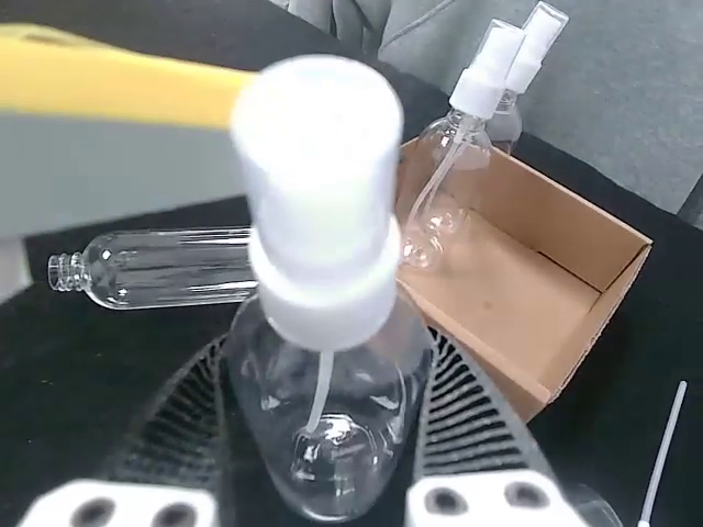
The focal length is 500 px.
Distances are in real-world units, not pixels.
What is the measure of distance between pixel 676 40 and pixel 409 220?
0.999 feet

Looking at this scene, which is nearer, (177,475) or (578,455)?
(177,475)

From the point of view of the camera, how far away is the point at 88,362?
253 mm

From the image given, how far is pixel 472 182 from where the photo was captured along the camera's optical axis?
0.914ft

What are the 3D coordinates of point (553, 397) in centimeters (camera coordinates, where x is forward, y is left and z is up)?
(21.5, -8.9, -6.1)

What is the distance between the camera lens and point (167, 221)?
31.8cm

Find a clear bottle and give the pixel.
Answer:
(325, 417)

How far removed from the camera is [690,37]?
1.353 feet

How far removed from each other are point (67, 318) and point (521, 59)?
275mm

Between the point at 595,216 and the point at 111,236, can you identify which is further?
the point at 595,216

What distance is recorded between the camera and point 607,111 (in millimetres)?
475

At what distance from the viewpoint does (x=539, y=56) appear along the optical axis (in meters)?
0.26

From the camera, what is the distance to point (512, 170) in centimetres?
31.7

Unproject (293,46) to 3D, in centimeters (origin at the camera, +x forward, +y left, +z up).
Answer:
(47.8, 5.0, 20.0)

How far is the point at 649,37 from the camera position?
0.42 meters

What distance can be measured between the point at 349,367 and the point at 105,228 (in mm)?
259

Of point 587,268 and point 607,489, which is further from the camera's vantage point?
point 587,268

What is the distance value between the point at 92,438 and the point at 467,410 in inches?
7.88
